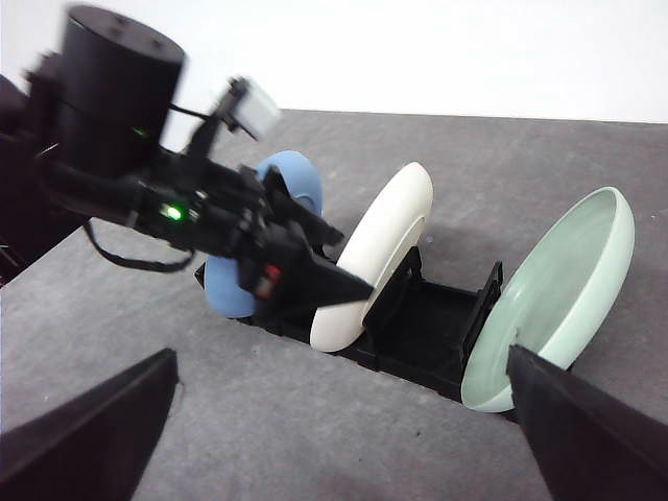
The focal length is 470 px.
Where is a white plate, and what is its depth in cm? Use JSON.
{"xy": [390, 227], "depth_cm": 33.0}
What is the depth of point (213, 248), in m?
0.30
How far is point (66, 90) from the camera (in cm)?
24.7
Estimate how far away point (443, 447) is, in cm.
40.3
